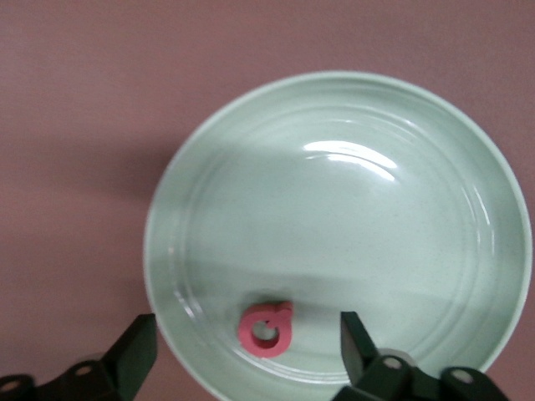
Input: Can you tell if your hand is to the right of the mint green plate located at [334, 210]? (yes/no)
Output: no
Input: If the red letter located at [266, 330] marks the destination, how far should the mint green plate located at [334, 210] travel left/right, up/down and forward/back as the camera sees it?
Output: left 4 centimetres, then down 7 centimetres, then forward 1 centimetre
